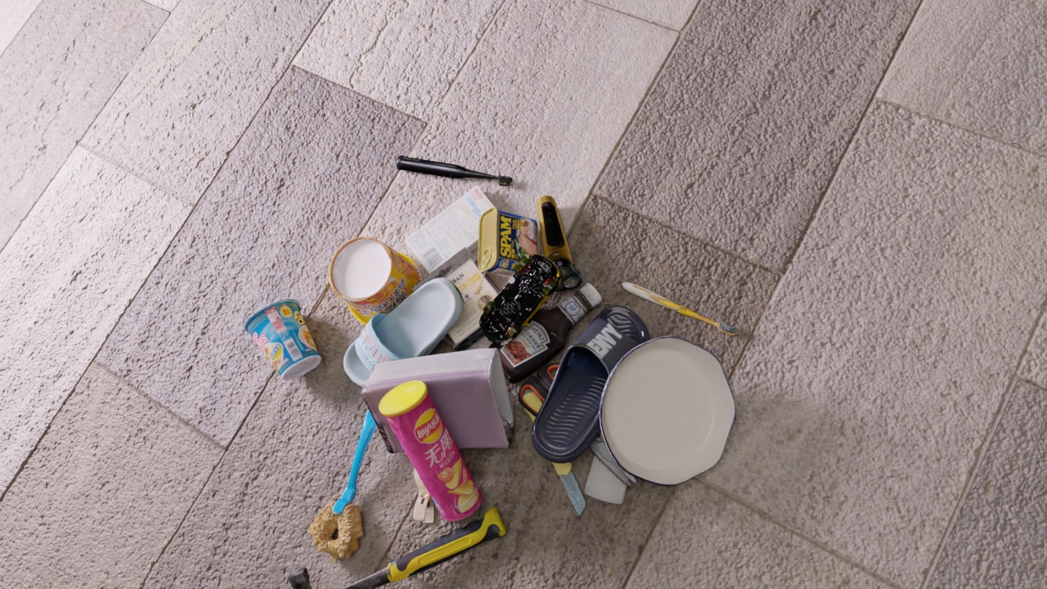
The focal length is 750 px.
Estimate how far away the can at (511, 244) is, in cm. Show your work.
Opposite edges: (505, 212), (505, 274)
Actual size across the line of sight ≈ 10.0 cm
Size in pixels = 274 - 212 = 62 px
Depth = focal length · actual size / size in pixels = 750 · 10.0 / 62 = 121.0 cm
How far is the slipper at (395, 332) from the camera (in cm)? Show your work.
Opposite edges: (344, 371), (461, 295)
Actual size across the line of sight ≈ 21.8 cm
Size in pixels = √((461 - 344)² + (371 - 295)²) = 140 px
Depth = focal length · actual size / size in pixels = 750 · 21.8 / 140 = 116.8 cm
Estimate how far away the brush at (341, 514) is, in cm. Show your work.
Opposite edges: (375, 424), (315, 546)
Actual size across the line of sight ≈ 21.2 cm
Size in pixels = √((375 - 315)² + (546 - 424)²) = 136 px
Depth = focal length · actual size / size in pixels = 750 · 21.2 / 136 = 116.9 cm
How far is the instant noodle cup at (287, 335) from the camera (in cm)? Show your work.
Opposite edges: (267, 305), (297, 377)
Actual size across the line of sight ≈ 12.9 cm
Size in pixels = √((297 - 267)² + (377 - 305)²) = 78 px
Depth = focal length · actual size / size in pixels = 750 · 12.9 / 78 = 124.0 cm
